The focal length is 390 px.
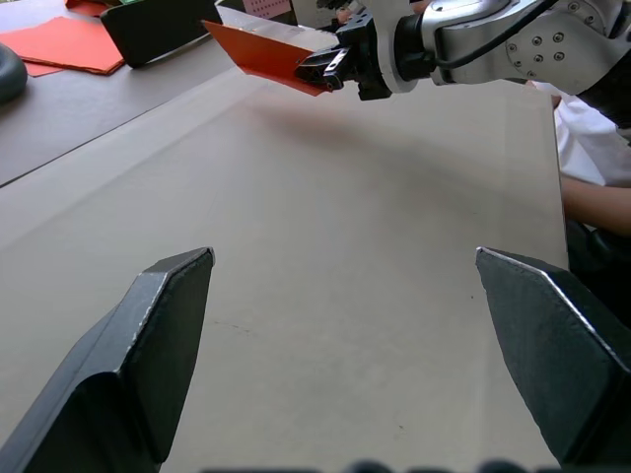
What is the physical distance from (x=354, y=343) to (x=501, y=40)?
0.226 m

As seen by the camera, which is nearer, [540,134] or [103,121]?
[103,121]

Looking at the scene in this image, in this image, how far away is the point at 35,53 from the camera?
1.430ft

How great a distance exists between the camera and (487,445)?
17.6 centimetres

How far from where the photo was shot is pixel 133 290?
0.235 ft

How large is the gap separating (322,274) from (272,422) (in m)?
0.095

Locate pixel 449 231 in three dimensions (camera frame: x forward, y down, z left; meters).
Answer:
(0.291, -0.003, -0.100)

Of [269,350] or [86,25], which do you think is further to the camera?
[86,25]

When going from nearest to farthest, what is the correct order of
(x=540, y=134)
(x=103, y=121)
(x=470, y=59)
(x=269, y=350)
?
(x=269, y=350) → (x=470, y=59) → (x=103, y=121) → (x=540, y=134)

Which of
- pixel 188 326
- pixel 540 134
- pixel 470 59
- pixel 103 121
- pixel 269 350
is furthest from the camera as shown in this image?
pixel 540 134

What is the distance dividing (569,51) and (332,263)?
0.693ft

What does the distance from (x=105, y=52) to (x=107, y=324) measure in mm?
507

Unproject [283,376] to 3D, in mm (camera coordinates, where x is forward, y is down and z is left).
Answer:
(191, 70, 16)

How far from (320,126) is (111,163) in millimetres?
192

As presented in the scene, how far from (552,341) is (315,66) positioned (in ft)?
1.109

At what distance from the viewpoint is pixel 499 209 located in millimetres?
319

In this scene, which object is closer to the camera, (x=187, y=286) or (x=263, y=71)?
(x=187, y=286)

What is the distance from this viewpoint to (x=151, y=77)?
0.440 metres

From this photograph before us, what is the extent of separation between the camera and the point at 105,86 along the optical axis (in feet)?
1.353

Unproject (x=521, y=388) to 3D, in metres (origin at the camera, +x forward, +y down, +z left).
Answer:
(0.082, 0.033, -0.044)

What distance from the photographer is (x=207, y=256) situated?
0.328 ft

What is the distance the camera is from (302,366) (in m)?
0.197

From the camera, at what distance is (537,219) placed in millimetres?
316
